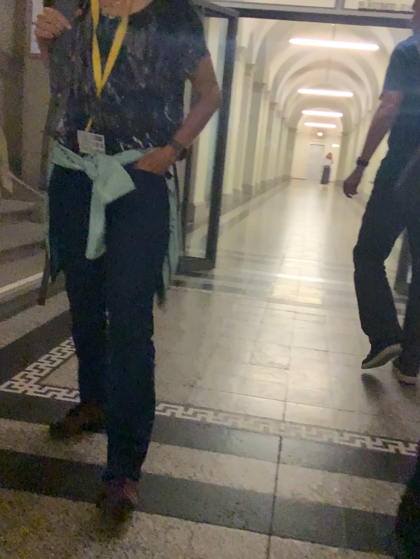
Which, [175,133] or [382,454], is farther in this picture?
[382,454]

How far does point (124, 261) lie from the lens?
5.69 ft

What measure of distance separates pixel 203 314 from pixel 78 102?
2195 mm

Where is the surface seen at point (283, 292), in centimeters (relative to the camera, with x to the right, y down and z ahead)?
(55, 10, 454)

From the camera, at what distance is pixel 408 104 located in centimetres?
258

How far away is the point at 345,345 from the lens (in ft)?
11.0

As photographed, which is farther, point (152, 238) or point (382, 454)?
point (382, 454)

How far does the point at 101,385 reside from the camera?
81.2 inches

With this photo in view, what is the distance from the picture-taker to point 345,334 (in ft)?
11.7

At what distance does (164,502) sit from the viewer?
1689mm

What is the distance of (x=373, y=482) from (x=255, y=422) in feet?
1.72

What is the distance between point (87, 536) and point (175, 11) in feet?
4.53

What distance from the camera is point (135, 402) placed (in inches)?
67.9

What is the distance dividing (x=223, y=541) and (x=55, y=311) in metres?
2.09

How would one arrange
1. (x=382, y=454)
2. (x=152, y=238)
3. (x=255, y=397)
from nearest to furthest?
(x=152, y=238), (x=382, y=454), (x=255, y=397)

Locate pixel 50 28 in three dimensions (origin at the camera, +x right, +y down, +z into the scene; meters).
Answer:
(-0.44, -0.70, 1.69)

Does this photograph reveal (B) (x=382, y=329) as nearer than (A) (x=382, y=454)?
No

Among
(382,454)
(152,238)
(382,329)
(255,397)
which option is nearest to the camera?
(152,238)

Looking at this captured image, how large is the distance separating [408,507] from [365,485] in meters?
0.61

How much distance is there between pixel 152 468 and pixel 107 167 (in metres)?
0.93

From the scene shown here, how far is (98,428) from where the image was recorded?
207cm

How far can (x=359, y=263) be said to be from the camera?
114 inches

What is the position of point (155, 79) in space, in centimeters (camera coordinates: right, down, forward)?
(-15, -55, 167)
